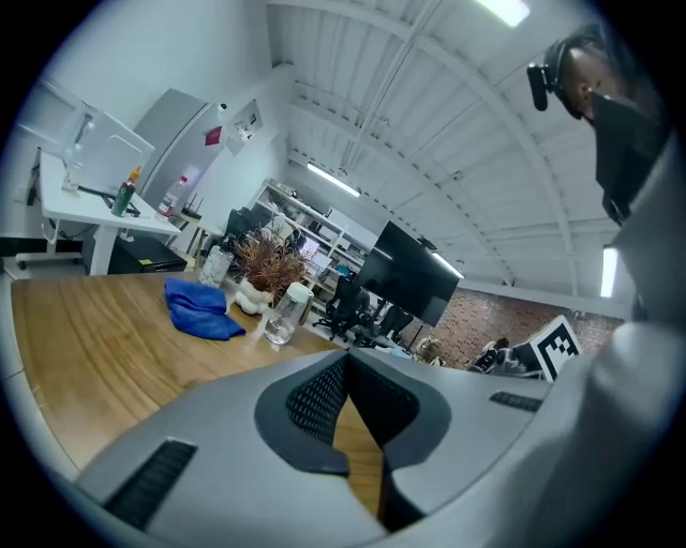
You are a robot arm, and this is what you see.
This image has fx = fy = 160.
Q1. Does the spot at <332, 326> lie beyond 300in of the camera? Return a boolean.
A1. false

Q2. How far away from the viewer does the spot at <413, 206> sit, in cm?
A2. about 297.4cm

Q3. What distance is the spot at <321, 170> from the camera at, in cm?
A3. about 269.5cm

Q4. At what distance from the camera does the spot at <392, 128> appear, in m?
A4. about 1.638m

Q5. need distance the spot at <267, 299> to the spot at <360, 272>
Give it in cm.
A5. about 117.5cm

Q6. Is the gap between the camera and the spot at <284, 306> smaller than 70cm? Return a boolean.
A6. true

